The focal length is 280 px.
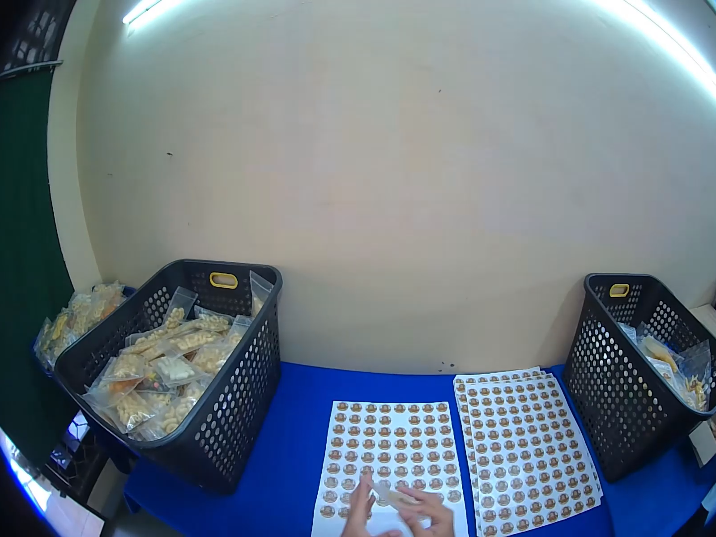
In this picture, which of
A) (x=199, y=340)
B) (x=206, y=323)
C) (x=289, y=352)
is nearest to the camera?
(x=199, y=340)

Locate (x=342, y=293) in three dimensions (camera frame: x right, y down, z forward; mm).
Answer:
(-40, 66, 716)

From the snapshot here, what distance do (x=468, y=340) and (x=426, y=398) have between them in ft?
0.672

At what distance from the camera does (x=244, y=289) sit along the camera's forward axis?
715mm

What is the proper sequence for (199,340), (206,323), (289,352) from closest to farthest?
(199,340)
(206,323)
(289,352)

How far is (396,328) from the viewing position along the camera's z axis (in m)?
0.728

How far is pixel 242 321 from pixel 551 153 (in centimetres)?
92.7

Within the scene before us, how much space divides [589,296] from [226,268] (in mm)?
968

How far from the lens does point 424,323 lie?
720 millimetres

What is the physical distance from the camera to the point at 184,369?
0.459m

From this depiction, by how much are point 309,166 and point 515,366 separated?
843 mm

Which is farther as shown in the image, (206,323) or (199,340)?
(206,323)

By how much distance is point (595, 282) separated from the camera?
1.818 feet

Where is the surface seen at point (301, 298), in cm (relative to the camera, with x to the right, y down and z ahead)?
(-15.4, 8.1, 73.0)

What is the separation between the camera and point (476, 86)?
0.473 m

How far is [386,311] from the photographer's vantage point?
72.1cm

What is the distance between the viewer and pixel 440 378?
750mm

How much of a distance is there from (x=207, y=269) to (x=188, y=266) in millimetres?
71

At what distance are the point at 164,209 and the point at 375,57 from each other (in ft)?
2.333

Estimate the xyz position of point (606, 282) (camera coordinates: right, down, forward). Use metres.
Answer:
(0.722, 0.050, 0.556)

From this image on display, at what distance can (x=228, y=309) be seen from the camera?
0.736 meters
